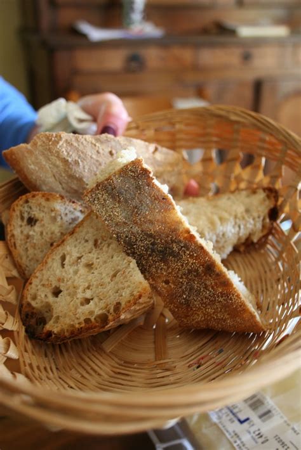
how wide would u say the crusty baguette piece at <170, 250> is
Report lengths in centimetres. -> About 4.9 cm
